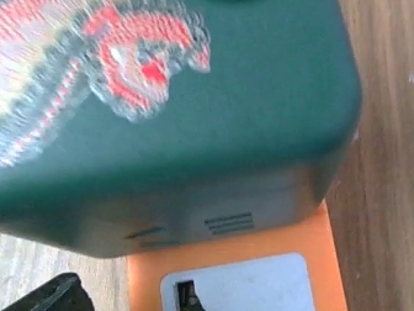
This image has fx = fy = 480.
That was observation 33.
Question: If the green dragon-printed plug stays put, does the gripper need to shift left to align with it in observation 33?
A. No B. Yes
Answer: B

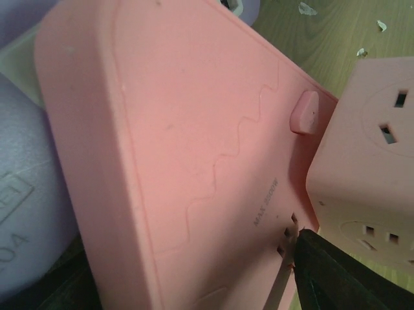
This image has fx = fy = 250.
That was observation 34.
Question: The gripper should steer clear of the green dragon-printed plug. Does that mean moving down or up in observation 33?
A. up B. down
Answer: B

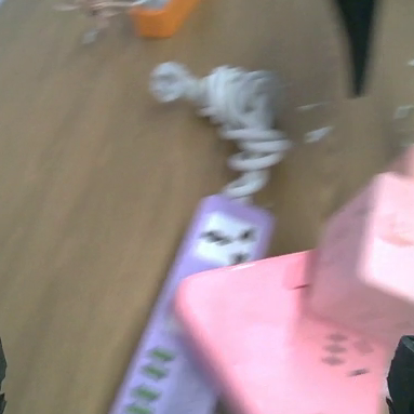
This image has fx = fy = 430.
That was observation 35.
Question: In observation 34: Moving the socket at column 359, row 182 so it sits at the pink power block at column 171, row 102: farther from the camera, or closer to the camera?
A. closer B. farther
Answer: A

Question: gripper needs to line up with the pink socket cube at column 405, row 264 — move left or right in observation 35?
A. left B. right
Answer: B

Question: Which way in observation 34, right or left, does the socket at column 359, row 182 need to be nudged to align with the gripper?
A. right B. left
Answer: B

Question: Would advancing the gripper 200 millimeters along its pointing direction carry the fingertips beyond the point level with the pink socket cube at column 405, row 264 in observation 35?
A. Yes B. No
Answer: A

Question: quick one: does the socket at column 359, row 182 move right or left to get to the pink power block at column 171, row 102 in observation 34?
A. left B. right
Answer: A

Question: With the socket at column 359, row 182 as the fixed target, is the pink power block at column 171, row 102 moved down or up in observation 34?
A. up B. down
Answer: B

